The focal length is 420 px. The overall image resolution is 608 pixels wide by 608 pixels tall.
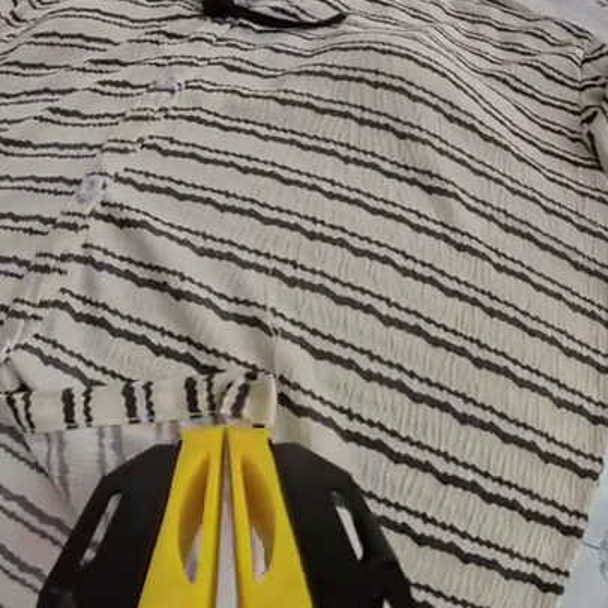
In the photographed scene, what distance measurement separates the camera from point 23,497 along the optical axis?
19.8 cm

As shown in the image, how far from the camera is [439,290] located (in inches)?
10.66

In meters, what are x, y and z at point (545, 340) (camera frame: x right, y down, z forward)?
(0.159, 0.014, 0.265)

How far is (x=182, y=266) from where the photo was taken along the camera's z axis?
0.262 meters

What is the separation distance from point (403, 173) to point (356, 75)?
0.096m

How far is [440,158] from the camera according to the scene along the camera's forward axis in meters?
0.312

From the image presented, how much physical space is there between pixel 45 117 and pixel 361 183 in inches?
10.67

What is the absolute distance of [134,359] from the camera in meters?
0.238

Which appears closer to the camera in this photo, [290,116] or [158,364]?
[158,364]

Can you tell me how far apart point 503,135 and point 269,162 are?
191mm

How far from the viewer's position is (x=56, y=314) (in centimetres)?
24.7

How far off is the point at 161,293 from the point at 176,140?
131mm

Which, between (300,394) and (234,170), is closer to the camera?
(300,394)

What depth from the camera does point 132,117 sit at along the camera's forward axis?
0.314m

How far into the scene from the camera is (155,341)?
9.58 inches

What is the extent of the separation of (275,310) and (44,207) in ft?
0.631

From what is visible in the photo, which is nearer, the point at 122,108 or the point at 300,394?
the point at 300,394

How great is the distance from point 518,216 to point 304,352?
19.3cm

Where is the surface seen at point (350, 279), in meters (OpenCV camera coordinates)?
(0.028, -0.015, 0.267)

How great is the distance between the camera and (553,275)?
11.27 inches

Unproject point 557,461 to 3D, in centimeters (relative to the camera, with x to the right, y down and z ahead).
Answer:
(16.2, 8.3, 23.3)
